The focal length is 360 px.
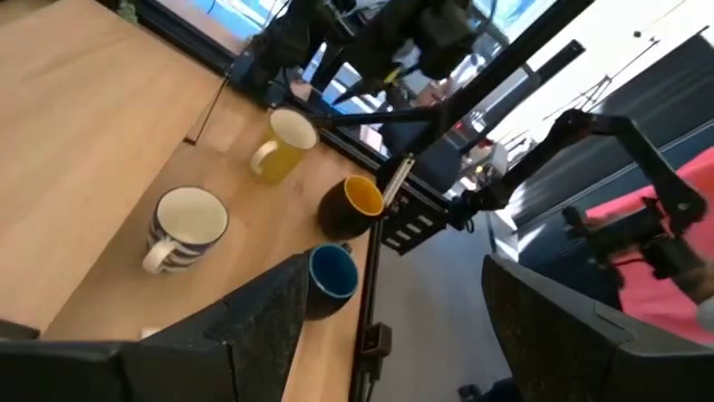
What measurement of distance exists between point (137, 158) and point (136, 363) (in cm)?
42.0

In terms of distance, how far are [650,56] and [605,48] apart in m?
0.346

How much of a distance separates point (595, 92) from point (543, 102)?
0.428m

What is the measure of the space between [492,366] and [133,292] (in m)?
2.113

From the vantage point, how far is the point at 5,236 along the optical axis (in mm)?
286

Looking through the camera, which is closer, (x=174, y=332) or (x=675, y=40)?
(x=174, y=332)

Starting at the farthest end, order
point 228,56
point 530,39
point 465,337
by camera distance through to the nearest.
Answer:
point 465,337, point 228,56, point 530,39

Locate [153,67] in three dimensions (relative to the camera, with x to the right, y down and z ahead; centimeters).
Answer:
(-27.2, -18.0, 46.9)

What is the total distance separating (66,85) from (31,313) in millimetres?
248

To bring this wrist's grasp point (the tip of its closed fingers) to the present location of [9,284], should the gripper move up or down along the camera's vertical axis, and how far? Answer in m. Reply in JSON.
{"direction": "down", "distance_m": 0.041}

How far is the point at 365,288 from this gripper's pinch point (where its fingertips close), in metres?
0.607

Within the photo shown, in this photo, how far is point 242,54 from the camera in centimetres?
76.3

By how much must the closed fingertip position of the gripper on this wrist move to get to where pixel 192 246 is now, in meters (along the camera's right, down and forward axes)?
(-0.209, 0.030, 0.315)

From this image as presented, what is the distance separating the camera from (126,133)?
39.7cm

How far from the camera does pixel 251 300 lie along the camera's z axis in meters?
0.073

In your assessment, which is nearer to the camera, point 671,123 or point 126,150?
point 126,150

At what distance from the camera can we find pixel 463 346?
79.73 inches

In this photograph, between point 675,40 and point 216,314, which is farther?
point 675,40

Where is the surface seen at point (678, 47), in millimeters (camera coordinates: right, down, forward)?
(2465, -1219, 2768)

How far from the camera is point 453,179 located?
82.02 inches

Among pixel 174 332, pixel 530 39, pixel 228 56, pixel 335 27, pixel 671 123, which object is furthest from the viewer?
pixel 671 123

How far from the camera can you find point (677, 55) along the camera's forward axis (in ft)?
9.050

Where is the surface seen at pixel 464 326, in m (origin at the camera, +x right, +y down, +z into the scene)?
(0.616, 0.718, 2.126)

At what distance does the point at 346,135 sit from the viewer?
903 millimetres

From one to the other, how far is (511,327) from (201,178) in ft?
1.976

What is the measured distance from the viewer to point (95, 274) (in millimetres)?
437

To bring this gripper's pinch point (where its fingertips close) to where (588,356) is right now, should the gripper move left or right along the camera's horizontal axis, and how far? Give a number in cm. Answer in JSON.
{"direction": "right", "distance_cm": 3.0}
